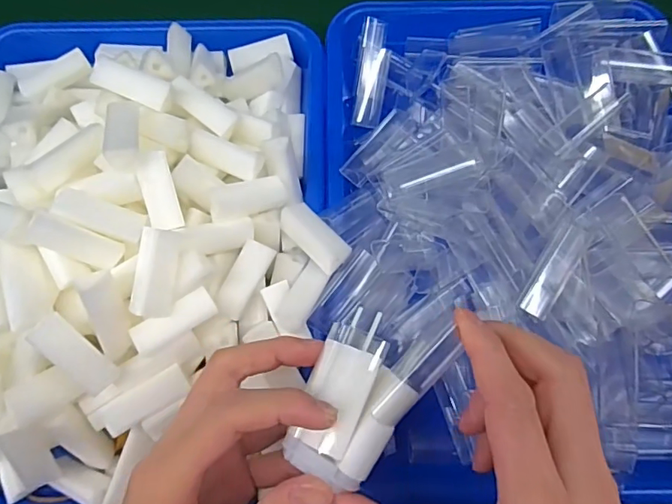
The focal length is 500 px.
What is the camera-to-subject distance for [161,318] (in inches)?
10.64

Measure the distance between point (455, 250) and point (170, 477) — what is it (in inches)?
7.49

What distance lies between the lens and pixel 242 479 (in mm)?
252

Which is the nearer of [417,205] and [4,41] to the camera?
[417,205]

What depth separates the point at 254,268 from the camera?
0.29m

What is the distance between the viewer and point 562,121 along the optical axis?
29.9 cm

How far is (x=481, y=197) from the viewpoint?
11.99 inches

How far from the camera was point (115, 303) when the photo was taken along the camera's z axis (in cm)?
26.2

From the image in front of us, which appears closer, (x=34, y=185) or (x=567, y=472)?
(x=567, y=472)

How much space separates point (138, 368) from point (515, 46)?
322mm

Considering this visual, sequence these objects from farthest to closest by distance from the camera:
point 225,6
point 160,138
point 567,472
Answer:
point 225,6 → point 160,138 → point 567,472

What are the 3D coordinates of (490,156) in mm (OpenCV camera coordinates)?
(97, -60, 309)

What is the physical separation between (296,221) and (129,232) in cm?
9.3

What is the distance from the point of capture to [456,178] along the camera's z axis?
1.018ft

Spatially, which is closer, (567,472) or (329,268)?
(567,472)

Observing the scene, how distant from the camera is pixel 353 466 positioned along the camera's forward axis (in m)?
0.21

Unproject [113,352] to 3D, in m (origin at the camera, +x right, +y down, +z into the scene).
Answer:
(-0.114, 0.051, 0.261)

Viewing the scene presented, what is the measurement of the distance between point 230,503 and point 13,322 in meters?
0.14

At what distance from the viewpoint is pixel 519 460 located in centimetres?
18.3

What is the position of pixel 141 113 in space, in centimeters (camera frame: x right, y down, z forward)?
(-11.4, -8.2, 29.0)

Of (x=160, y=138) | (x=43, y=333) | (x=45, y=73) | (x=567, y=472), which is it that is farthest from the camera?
(x=45, y=73)

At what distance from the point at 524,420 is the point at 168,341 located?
7.13 inches

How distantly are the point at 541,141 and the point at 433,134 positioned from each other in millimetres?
66
